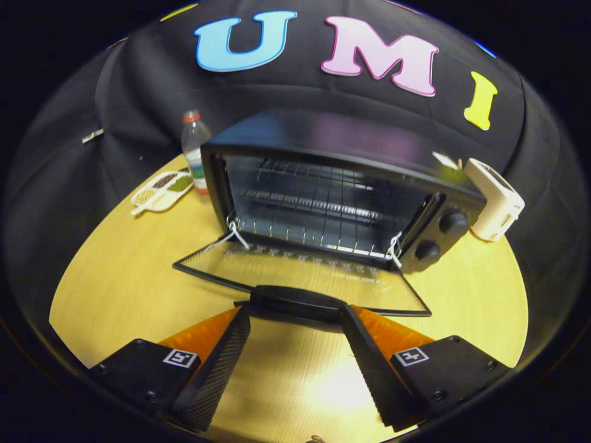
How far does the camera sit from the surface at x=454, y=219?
roughly 0.183 m

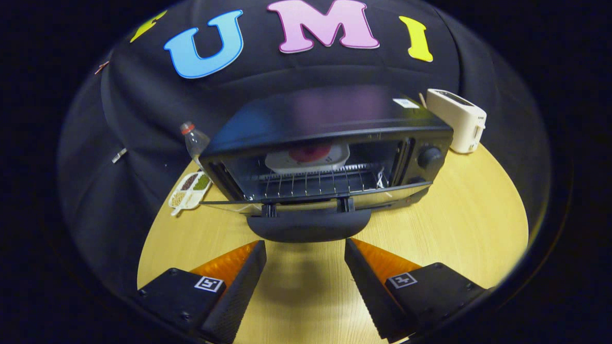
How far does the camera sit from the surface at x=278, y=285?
roughly 0.203 m

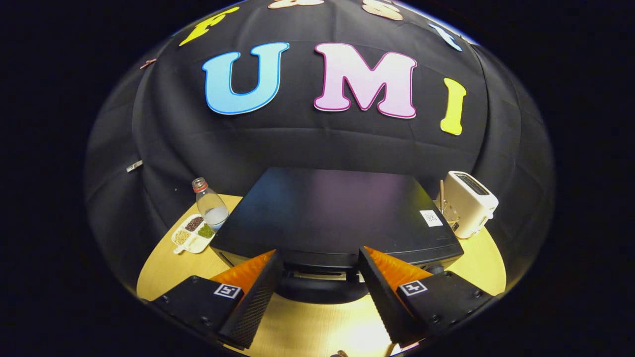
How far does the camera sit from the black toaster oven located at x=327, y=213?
roughly 0.214 m

